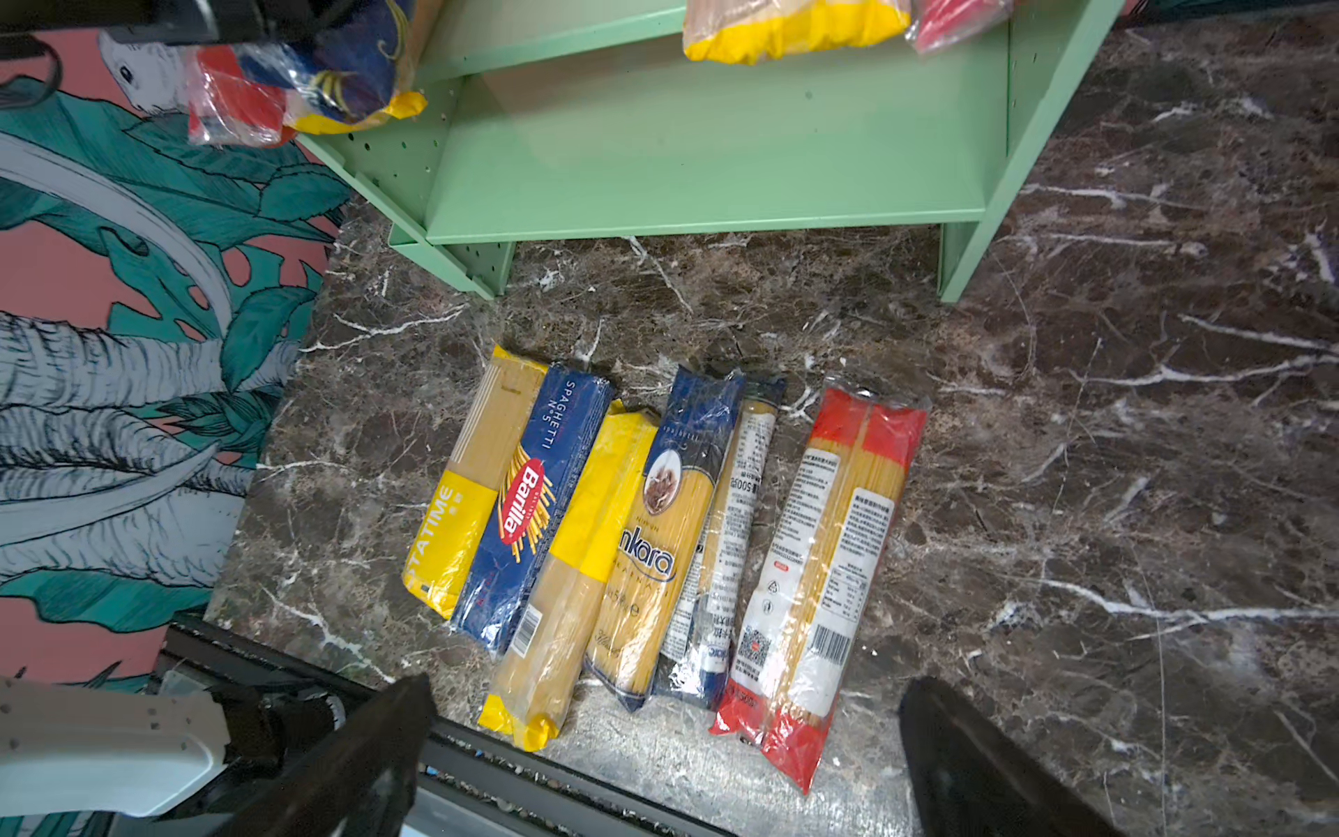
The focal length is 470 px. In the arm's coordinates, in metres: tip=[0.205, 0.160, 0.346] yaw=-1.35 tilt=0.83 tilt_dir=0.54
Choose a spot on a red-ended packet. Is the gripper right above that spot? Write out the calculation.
Red-ended packet: pixel (806, 605)
Spot straight below the gripper: (784, 622)
Gap right in the image ≈ 0.018 m
Gap up in the image ≈ 0.012 m
Image right, in the arm's axes = (cos(yaw), sin(yaw)) = (cos(-1.35), sin(-1.35)) = (0.219, -0.976)
Image up, in the arm's axes = (-sin(yaw), cos(yaw)) = (0.976, 0.219)
Move = gap right × image right + gap up × image up = 0.018 × (0.219, -0.976) + 0.012 × (0.976, 0.219) = (0.016, -0.015) m
New position = tip + move = (0.205, 0.160) + (0.016, -0.015) = (0.221, 0.145) m
Length of the move = √(0.016² + (-0.015)²) = 0.022 m
Lined up (within 0.02 m)? 0.022 ≥ 0.02, so no
